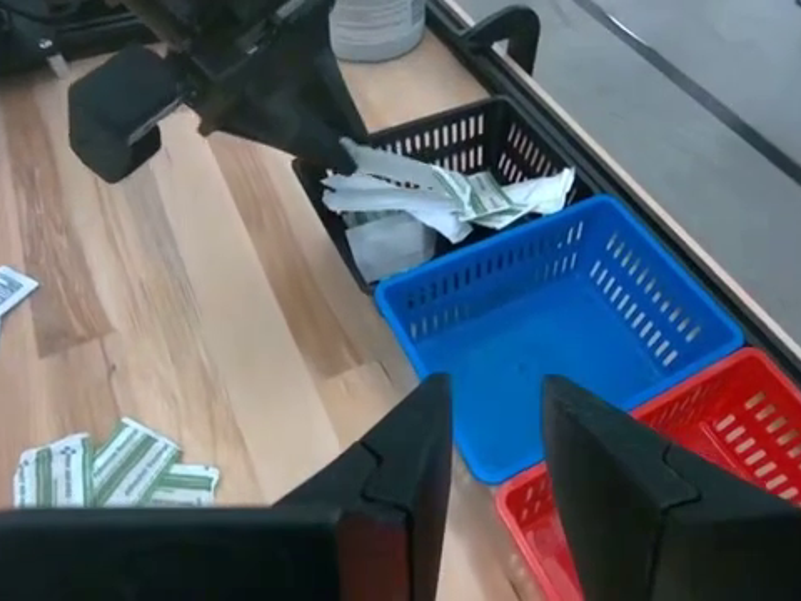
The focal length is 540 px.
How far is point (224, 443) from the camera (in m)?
0.281
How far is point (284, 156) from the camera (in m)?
0.403
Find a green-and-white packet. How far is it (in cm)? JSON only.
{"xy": [50, 483], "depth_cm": 26.2}
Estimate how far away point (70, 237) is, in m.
0.350
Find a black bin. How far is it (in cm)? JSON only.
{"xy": [476, 139], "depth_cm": 37.8}
